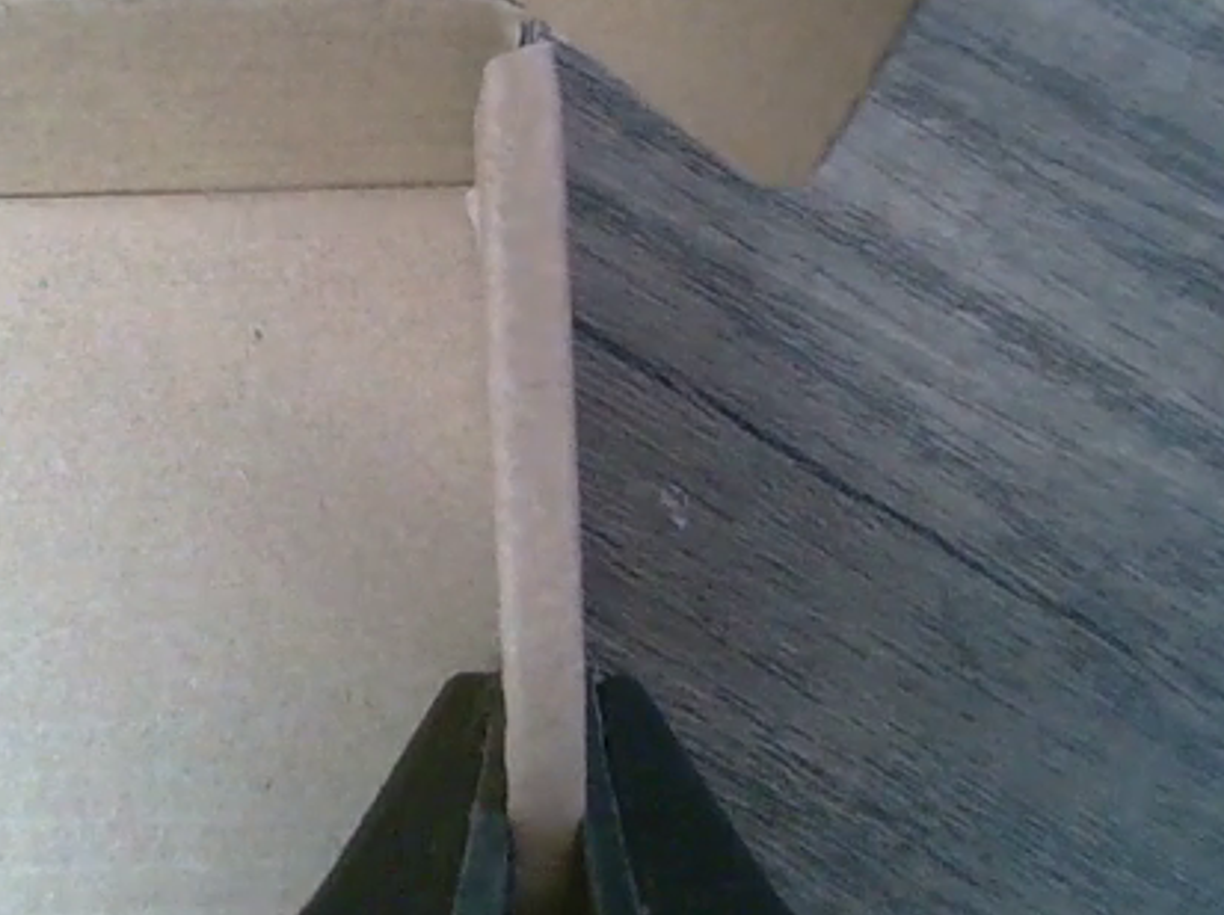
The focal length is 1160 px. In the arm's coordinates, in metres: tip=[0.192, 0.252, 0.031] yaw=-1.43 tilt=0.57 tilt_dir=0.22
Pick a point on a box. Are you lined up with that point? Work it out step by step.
Box: at (75, 410)
Where the gripper would land: (541, 745)
Error right in the image ≈ -0.044 m
Error up in the image ≈ 0.029 m
Image right, in the arm's axes = (cos(yaw), sin(yaw)) = (cos(-1.43), sin(-1.43)) = (0.140, -0.990)
Image up, in the arm's axes = (-sin(yaw), cos(yaw)) = (0.990, 0.140)
Move = error right * image right + error up * image up = -0.044 * (0.140, -0.990) + 0.029 * (0.990, 0.140) = (0.023, 0.048) m
New position = tip + move = (0.192, 0.252) + (0.023, 0.048) = (0.215, 0.300) m
Length of the move = sqrt(0.023^2 + 0.048^2) = 0.053 m
Lined up (within 0.02 m)? 0.053 >= 0.02, so no
